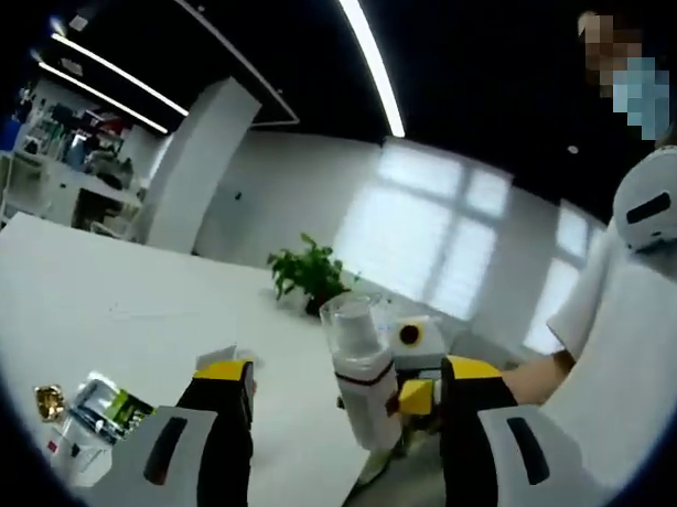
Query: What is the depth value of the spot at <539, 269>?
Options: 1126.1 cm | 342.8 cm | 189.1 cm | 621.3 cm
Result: 189.1 cm
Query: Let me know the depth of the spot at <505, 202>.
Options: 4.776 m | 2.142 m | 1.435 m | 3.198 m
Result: 2.142 m
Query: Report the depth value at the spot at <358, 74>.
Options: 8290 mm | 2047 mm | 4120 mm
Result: 2047 mm
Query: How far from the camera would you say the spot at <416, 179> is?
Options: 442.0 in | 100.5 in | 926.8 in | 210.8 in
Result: 100.5 in
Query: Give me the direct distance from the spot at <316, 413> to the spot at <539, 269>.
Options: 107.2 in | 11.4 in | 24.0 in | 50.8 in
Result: 107.2 in
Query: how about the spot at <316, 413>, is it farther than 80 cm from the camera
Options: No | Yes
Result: No
